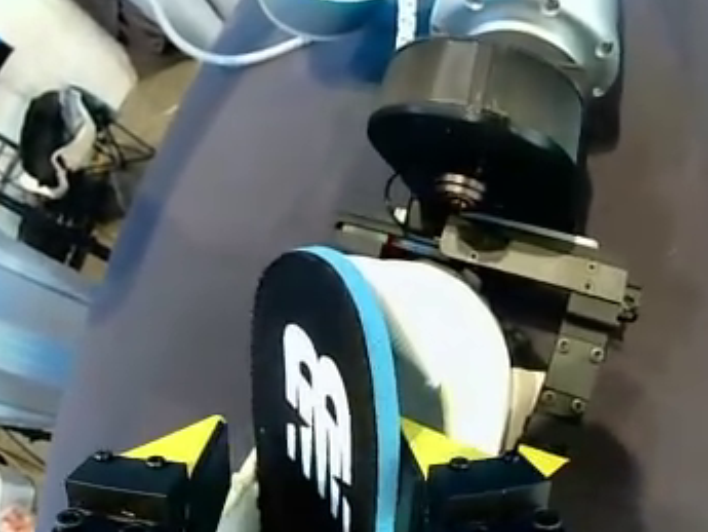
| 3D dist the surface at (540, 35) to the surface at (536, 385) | 14.7 centimetres. |
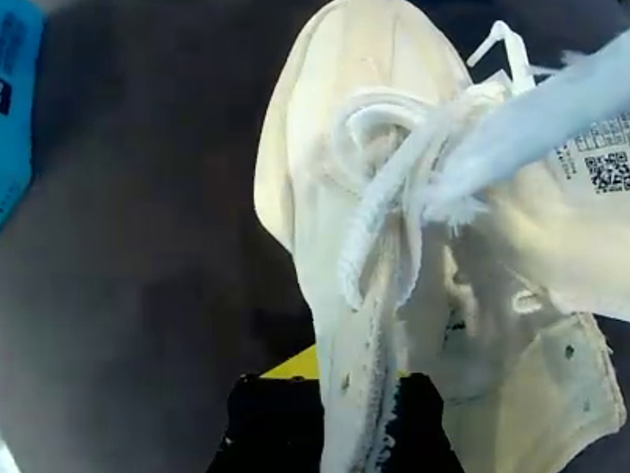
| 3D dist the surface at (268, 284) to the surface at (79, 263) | 17.8 centimetres. |
